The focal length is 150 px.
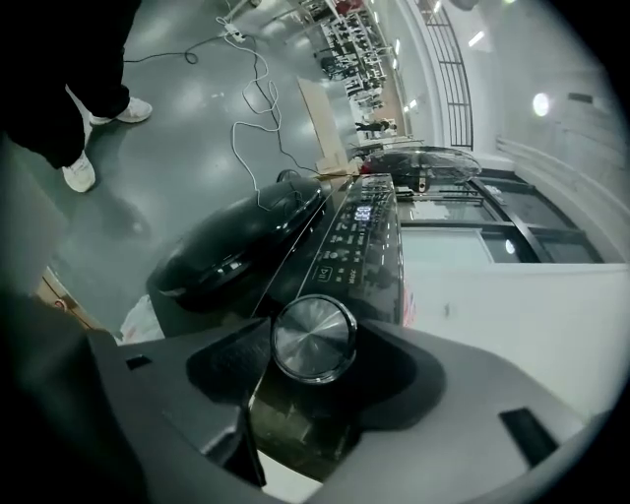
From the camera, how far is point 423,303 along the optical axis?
29.23 inches

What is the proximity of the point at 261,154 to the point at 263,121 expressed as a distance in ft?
0.928

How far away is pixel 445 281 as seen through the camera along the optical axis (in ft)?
2.544

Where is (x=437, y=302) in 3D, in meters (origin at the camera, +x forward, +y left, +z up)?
(0.707, -0.722, -0.313)

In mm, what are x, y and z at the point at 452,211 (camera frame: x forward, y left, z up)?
(1665, -1980, 562)

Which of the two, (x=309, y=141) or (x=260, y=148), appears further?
(x=309, y=141)

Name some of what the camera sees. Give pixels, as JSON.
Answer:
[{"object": "dial", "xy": [312, 339]}]

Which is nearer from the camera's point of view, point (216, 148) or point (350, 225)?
point (350, 225)

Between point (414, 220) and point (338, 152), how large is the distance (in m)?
1.525

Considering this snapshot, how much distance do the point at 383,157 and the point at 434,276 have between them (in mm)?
881

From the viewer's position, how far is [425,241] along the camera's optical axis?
58.38 inches

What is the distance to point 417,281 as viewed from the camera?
86.2 cm

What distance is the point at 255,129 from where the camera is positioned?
830 millimetres

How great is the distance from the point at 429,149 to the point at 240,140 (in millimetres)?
1219

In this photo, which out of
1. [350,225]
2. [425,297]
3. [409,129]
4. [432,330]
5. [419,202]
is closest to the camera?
[350,225]

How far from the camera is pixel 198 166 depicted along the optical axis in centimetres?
58.0

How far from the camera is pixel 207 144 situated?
0.587 metres

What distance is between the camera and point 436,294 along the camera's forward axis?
743 mm
